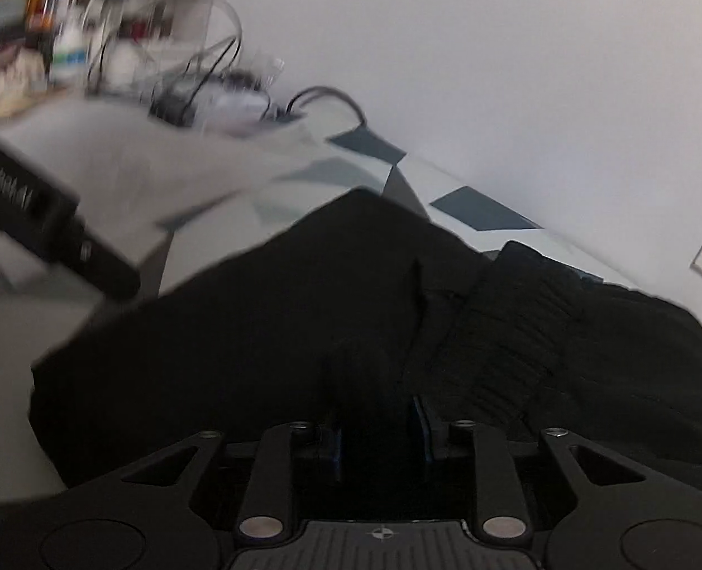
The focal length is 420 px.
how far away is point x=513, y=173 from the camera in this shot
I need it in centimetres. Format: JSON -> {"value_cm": 44.8}
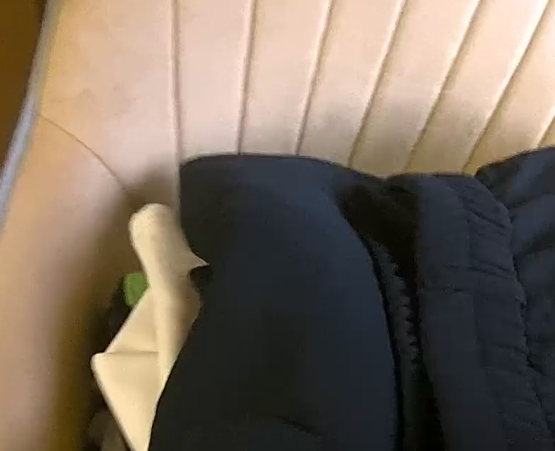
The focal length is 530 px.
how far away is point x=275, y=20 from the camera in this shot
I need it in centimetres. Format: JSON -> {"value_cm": 25.2}
